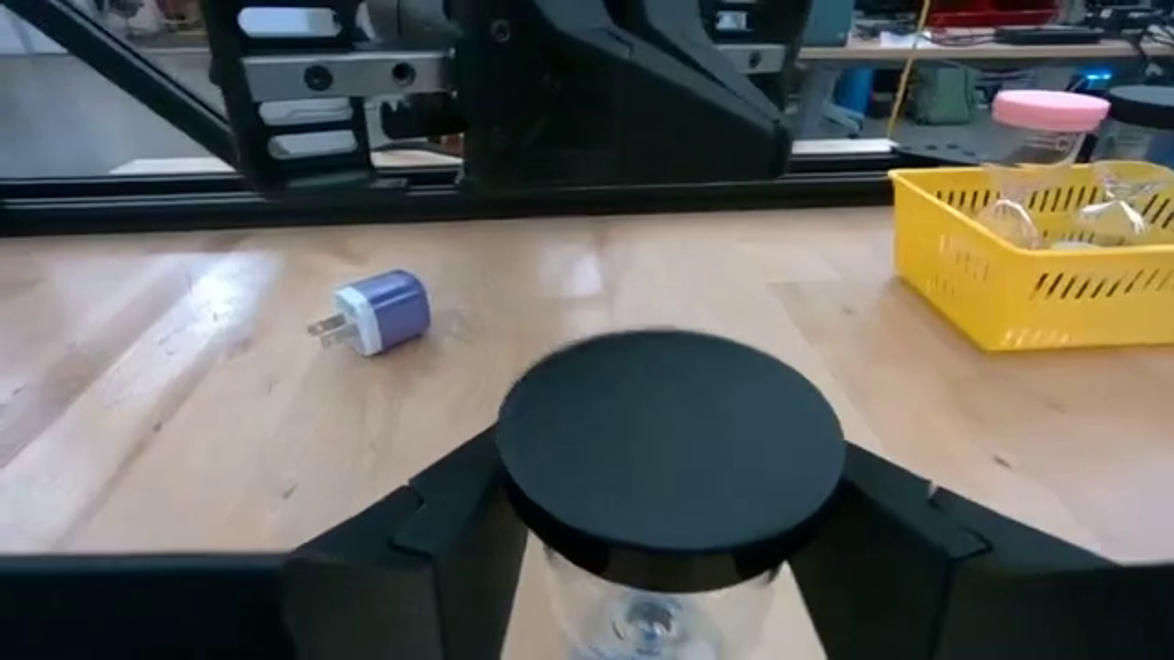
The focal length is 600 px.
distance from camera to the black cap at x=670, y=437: 3.1 inches
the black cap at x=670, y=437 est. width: 1.7 inches
